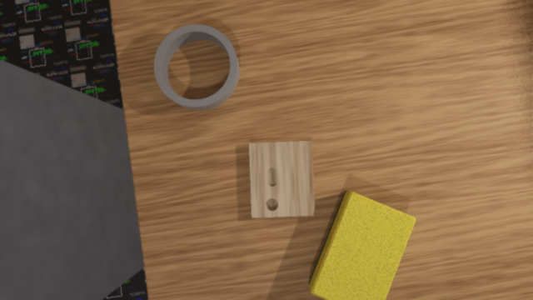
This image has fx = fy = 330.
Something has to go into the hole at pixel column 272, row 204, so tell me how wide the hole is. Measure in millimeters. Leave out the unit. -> 14
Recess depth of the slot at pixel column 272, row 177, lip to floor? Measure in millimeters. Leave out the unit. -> 3
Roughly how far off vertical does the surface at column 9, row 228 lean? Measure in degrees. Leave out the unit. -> 0
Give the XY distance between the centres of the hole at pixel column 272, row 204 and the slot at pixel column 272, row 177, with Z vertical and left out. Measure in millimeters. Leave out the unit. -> 31
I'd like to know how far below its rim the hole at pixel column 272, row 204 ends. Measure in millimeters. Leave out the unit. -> 6
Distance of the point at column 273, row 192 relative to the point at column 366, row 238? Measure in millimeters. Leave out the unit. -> 109
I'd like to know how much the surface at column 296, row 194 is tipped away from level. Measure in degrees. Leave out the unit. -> 0
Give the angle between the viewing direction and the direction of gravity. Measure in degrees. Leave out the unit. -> 3
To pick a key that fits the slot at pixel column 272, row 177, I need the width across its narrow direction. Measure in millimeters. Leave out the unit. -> 10
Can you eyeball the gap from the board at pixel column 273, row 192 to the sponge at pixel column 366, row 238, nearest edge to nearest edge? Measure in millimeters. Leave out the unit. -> 22
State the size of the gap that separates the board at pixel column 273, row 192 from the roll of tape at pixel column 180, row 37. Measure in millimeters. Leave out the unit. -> 56
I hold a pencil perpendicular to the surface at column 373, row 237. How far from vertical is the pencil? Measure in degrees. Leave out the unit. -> 0
